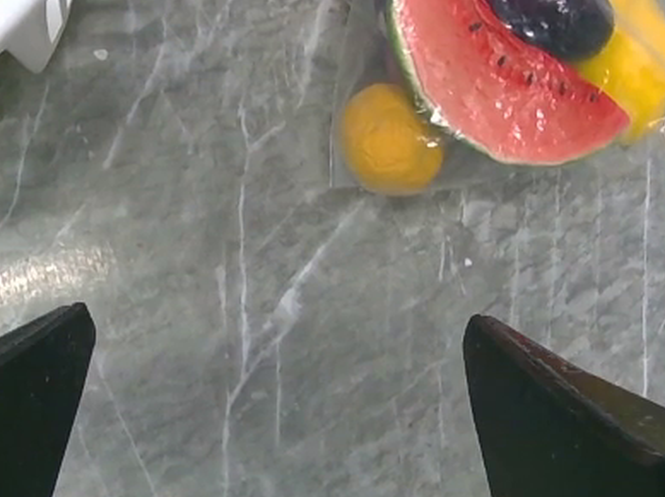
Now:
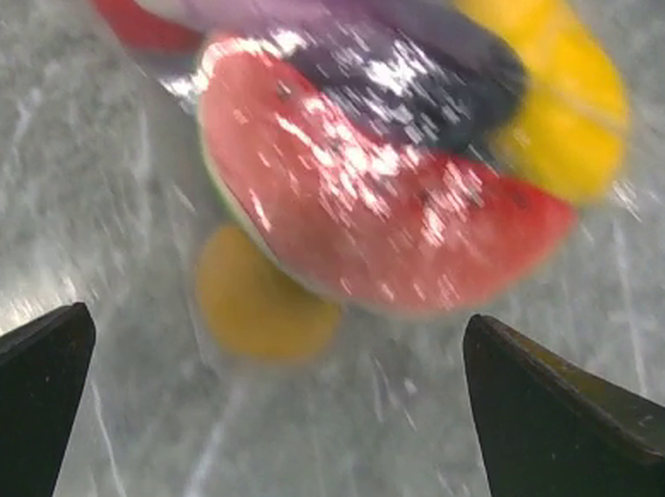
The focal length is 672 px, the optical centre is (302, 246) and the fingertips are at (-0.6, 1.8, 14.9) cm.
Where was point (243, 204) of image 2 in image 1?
[410, 47]
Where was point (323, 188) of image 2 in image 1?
[464, 50]
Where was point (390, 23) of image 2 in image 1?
out of view
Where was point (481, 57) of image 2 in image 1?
out of view
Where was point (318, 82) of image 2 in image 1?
out of view
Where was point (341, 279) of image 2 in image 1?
[460, 118]
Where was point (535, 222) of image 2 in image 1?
[600, 116]
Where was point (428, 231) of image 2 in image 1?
[526, 101]
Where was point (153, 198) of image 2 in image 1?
[313, 68]
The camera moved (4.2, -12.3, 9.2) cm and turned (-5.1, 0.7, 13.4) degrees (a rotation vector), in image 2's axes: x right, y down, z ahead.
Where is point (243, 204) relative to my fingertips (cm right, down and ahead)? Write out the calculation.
Match in image 1: (410, 47)
Lens distortion: small
Corrected for the turn = (410, 47) rotated by (5.1, -0.7, -13.4) degrees = (347, -39)
Parallax in y = -39 - 204 = -243 px
Pixels from centre = -39 - 246 = -285 px
Depth = (focal length * move down - pixels from centre * move ahead) / parallax = (672 * (-12.3) - (-285) * 9.2) / (-243) = (-8265.6 - (-2622)) / (-243) = -5643.6 / (-243) = 23.2 cm
Right of the camera = (x - centre x) * depth / focal length = (243 - 302) * 23.2 / 672 = -2.0 cm
Down from the camera = (y - centre y) * depth / focal length = (204 - 246) * 23.2 / 672 = -1.4 cm
Offset = (right, down, depth) - fingertips = (-2.0, -1.4, 23.2) - (-0.6, 1.8, 14.9) = (-1.4, -3.2, 8.3) cm
Between the fingers? no
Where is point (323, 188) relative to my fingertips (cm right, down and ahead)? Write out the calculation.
Match in image 1: (464, 50)
Lens distortion: small
Corrected for the turn = (464, 50) rotated by (5.1, -0.7, -13.4) degrees = (402, -48)
Parallax in y = -48 - 188 = -236 px
Pixels from centre = -48 - 246 = -294 px
Depth = (focal length * move down - pixels from centre * move ahead) / parallax = (672 * (-12.3) - (-294) * 9.2) / (-236) = (-8265.6 - (-2704.8)) / (-236) = -5560.8 / (-236) = 23.6 cm
Right of the camera = (x - centre x) * depth / focal length = (323 - 302) * 23.6 / 672 = 0.7 cm
Down from the camera = (y - centre y) * depth / focal length = (188 - 246) * 23.6 / 672 = -2.0 cm
Offset = (right, down, depth) - fingertips = (0.7, -2.0, 23.6) - (-0.6, 1.8, 14.9) = (1.3, -3.8, 8.7) cm
Between the fingers? no
